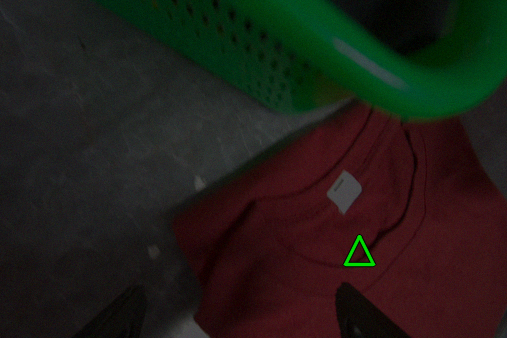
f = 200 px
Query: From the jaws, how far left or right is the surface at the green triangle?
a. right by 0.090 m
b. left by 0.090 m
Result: a
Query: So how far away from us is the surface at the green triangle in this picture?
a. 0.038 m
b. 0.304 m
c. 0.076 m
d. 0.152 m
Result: d
